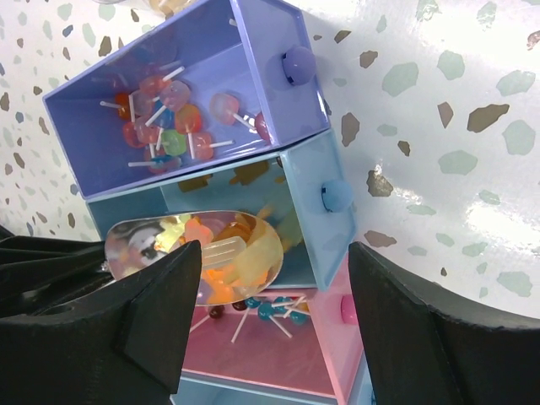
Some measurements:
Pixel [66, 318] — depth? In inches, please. about 2.4 in
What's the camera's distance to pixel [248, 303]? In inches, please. about 11.1 in
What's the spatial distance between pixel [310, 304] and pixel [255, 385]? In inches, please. about 3.7 in
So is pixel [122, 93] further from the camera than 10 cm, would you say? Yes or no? yes
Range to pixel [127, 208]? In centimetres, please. about 26.1 cm
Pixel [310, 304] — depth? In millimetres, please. about 171 mm
